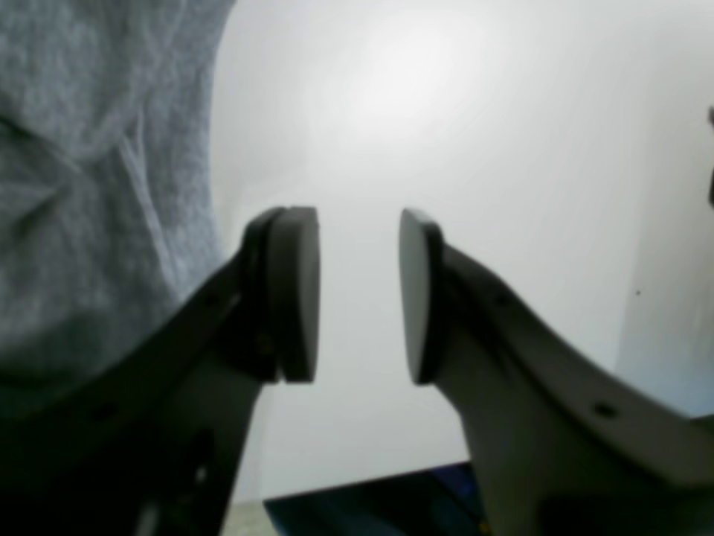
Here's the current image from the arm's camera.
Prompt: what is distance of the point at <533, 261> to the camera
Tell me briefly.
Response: Somewhere near 27.7 cm.

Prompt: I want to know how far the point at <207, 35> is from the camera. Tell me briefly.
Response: 15.0 cm.

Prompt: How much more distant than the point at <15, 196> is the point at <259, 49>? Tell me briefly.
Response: I'd say 4.9 cm.

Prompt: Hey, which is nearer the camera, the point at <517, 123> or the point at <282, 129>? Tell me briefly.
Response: The point at <282, 129>, by the look of it.

